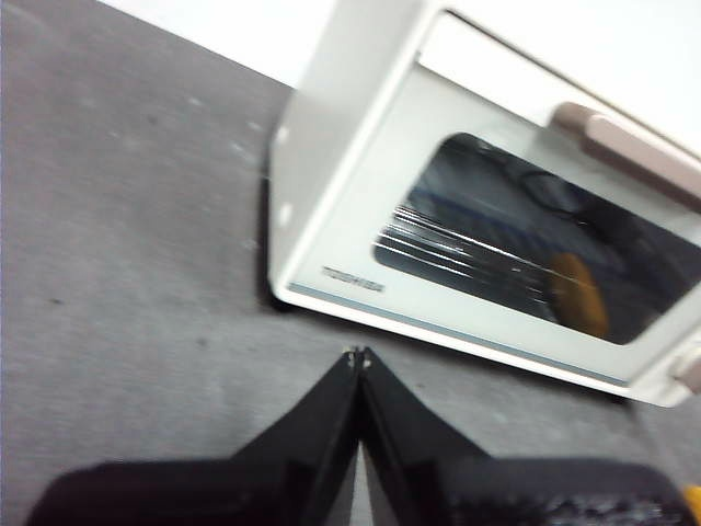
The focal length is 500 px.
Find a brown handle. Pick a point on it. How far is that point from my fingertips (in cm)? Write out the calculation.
Where the fingertips would meet: at (362, 383), depth ≈ 12.3 cm
Brown handle: at (673, 174), depth ≈ 23.7 cm
Forward = object depth - fingertip depth = 23.7 - 12.3 = 11.4 cm
Right of the fingertips ≈ 14.8 cm
Down from the fingertips ≈ -7.2 cm
Distance = sqrt(forward^2 + right^2 + down^2) = sqrt(11.4^2 + 14.8^2 + (-7.2)^2) = 20.0 cm
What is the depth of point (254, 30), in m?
0.635
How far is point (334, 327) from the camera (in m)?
0.331
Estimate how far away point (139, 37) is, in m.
0.557
